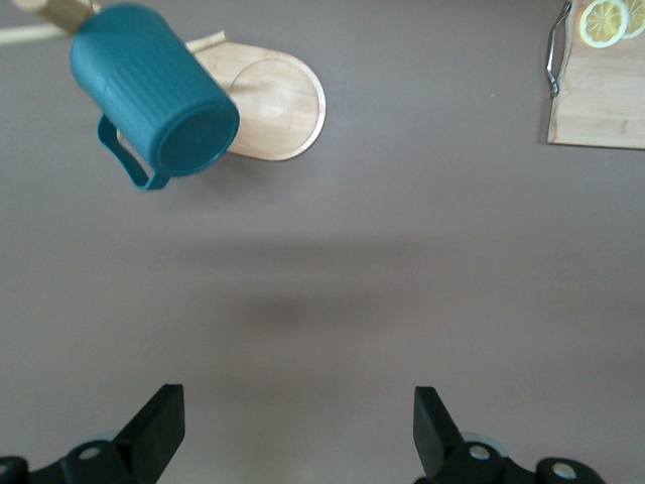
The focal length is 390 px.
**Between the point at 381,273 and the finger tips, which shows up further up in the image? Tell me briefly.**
The point at 381,273 is further up in the image.

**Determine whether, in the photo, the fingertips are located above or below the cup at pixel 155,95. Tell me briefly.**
The fingertips appear below the cup at pixel 155,95 in the photo.

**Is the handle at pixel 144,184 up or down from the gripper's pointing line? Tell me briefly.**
Move the gripper up.

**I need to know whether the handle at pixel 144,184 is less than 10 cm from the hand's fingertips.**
Nope.

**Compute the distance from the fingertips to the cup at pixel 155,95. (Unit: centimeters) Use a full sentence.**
The distance separating the cup at pixel 155,95 from the fingertips is 20.8 cm.

